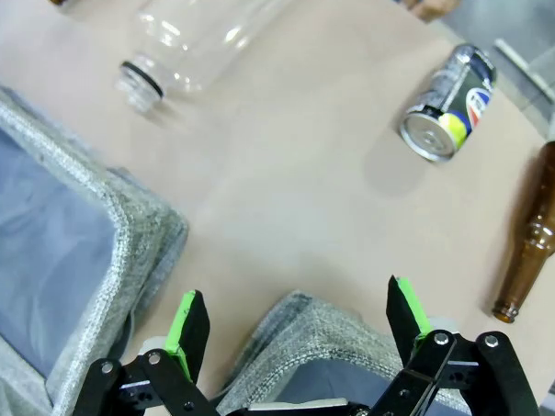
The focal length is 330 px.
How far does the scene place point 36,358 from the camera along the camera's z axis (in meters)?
0.201

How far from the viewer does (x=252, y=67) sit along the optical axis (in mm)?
254

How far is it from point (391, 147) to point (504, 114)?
0.158m

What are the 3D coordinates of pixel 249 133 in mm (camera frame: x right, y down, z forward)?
(-21, -56, 245)

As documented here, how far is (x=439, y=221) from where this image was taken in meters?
0.249

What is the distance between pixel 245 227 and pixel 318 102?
11.3 cm

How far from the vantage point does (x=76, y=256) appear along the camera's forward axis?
0.715 ft

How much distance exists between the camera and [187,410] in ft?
0.236

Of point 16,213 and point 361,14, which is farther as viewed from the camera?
point 361,14

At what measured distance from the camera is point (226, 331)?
8.81 inches

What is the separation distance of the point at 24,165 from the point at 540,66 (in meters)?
1.857

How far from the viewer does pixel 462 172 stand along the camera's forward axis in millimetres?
261

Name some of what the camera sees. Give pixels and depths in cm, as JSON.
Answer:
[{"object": "black can", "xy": [448, 102], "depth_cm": 23.8}]

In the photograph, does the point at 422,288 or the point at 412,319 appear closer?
the point at 412,319

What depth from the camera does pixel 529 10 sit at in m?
1.150

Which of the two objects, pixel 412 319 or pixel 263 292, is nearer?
pixel 412 319

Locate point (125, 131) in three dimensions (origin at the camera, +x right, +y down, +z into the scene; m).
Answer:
(-0.115, -0.058, 0.230)

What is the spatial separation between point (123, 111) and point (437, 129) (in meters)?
0.245
